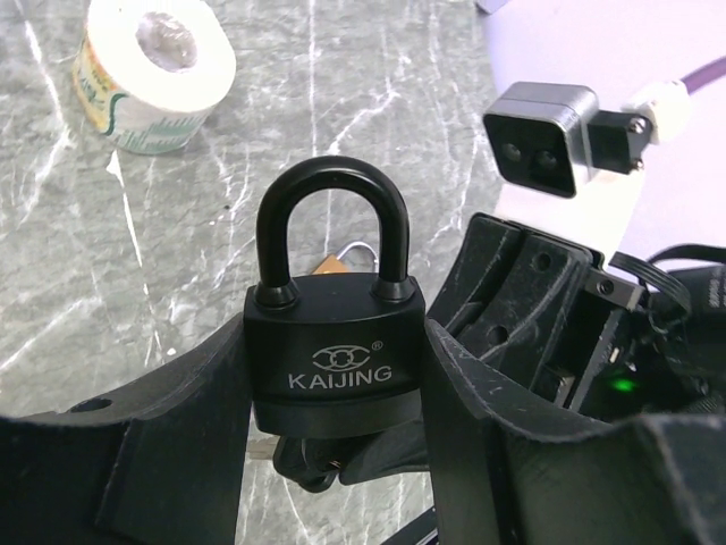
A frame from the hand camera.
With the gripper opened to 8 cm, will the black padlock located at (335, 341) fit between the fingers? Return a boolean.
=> true
